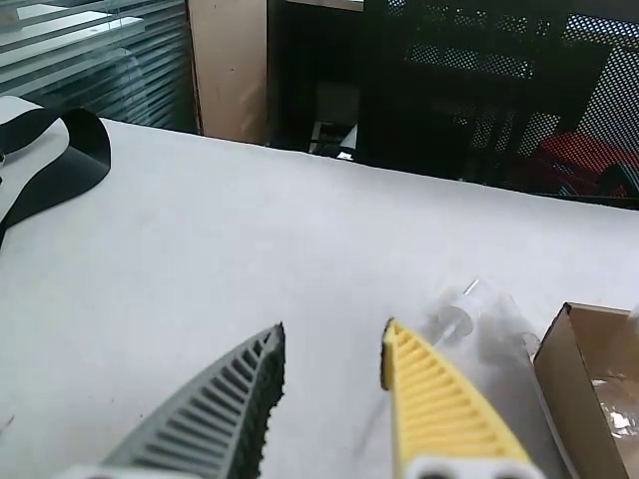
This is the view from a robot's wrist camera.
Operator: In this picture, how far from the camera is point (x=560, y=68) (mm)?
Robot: 559 millimetres
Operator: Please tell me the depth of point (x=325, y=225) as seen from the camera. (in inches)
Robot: 16.0 inches
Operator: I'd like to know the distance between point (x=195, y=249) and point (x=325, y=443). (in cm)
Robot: 18.8 centimetres
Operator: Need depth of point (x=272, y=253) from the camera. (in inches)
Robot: 14.5 inches
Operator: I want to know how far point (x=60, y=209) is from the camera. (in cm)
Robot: 39.0 centimetres
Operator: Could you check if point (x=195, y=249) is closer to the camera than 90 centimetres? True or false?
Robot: True
